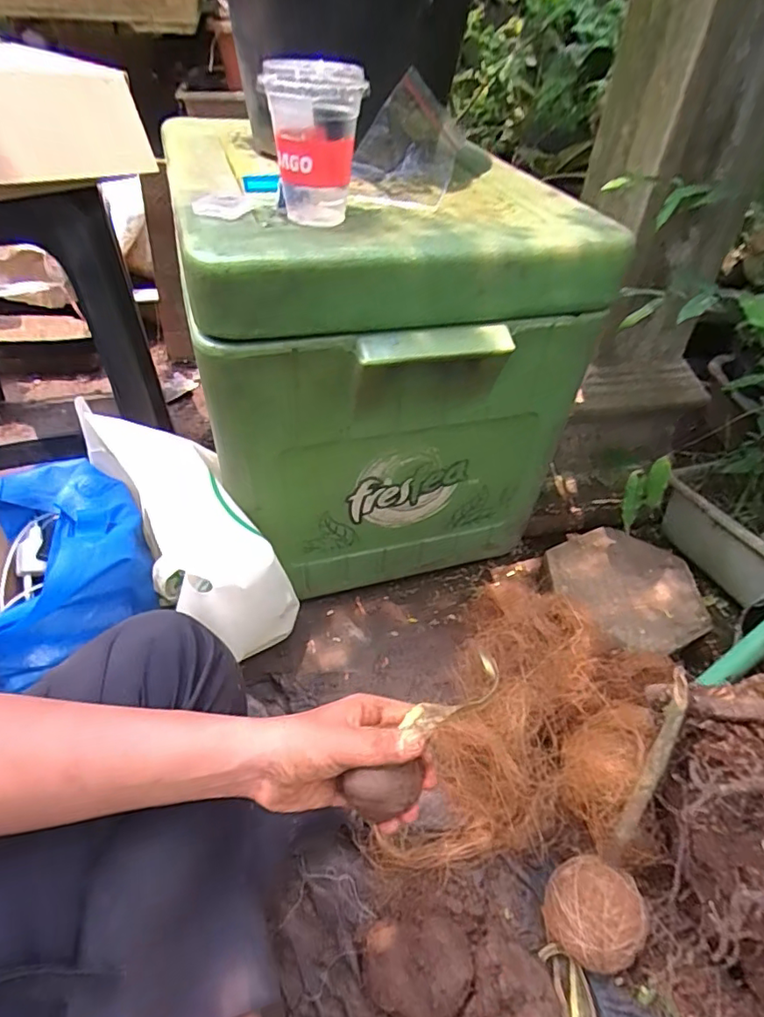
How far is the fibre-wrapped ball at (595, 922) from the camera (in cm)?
51.5
